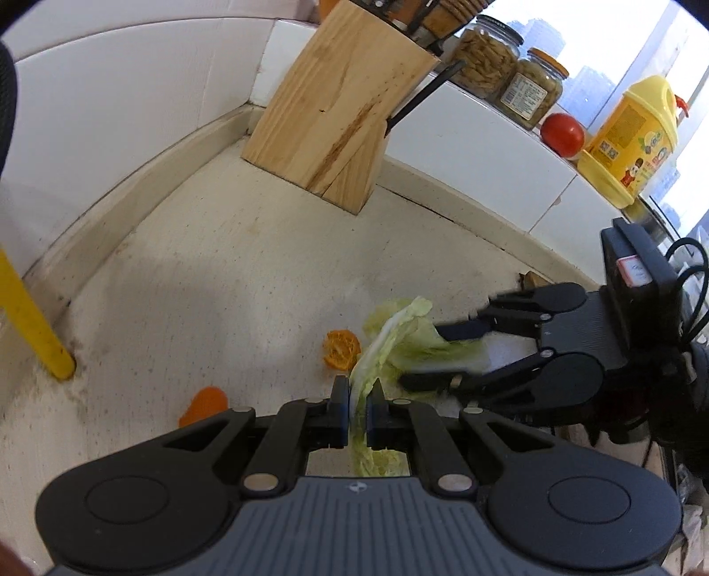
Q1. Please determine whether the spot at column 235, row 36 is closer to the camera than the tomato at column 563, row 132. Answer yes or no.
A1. Yes

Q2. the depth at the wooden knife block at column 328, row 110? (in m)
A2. About 0.280 m.

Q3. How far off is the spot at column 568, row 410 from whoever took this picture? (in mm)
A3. Looks like 145 mm.

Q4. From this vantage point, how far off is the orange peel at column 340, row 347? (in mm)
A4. I'd say 225 mm.

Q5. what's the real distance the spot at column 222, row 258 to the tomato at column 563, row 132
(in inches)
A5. Around 17.9 in.

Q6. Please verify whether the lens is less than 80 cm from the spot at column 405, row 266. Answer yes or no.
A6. Yes

